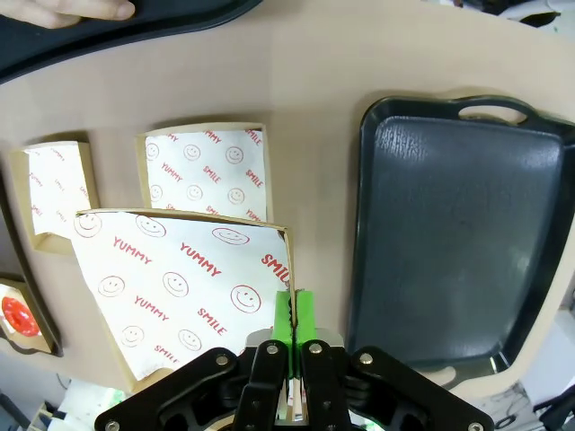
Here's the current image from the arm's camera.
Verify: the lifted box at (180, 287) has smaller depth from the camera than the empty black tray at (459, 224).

yes

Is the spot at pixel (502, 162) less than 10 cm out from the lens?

no

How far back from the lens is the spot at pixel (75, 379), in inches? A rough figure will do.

It's about 20 in away.

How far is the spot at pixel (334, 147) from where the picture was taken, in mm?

307 mm or so.

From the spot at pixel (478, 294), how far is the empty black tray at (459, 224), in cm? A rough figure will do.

Estimated: 11 cm.

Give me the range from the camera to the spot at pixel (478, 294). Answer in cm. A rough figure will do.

It's roughly 37 cm from the lens.

